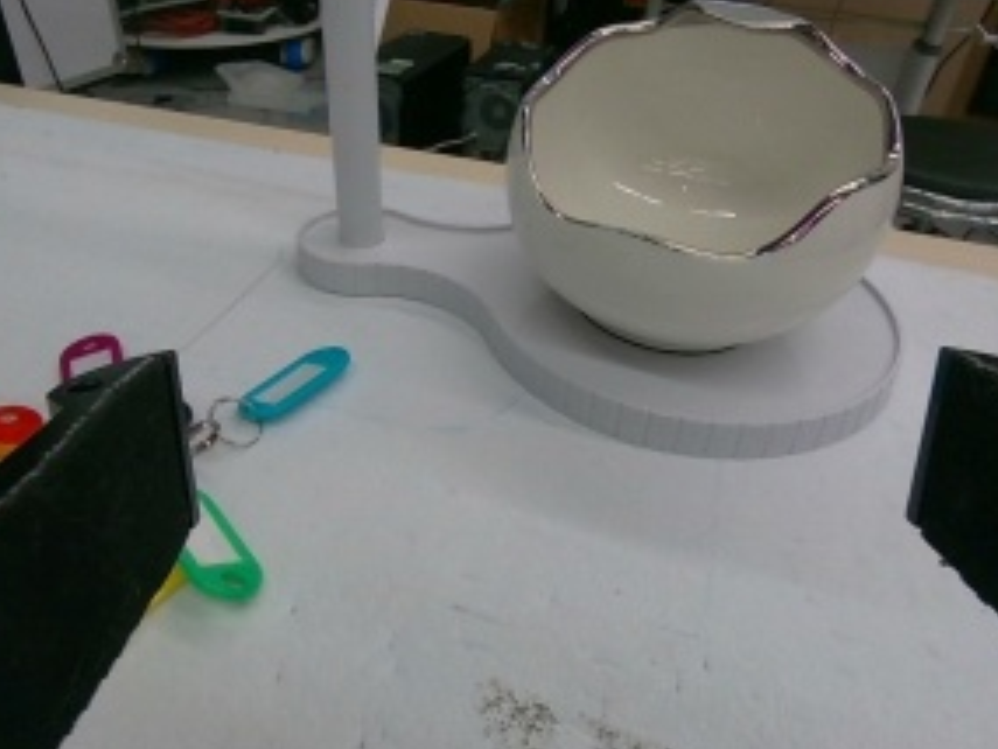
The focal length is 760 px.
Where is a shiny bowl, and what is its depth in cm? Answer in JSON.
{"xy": [702, 166], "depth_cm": 30.9}
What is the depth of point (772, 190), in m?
0.294
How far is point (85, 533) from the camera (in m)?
0.068
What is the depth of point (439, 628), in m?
0.198
